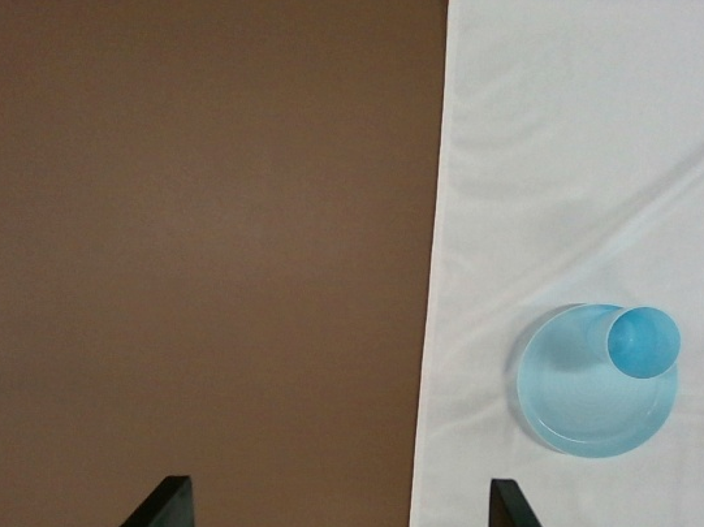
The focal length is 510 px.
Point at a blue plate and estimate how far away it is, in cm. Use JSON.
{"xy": [595, 411], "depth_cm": 59.8}
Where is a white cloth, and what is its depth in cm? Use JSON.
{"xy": [612, 145], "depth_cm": 57.6}
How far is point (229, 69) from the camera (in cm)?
59.7
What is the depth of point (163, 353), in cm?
63.0
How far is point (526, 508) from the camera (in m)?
0.131
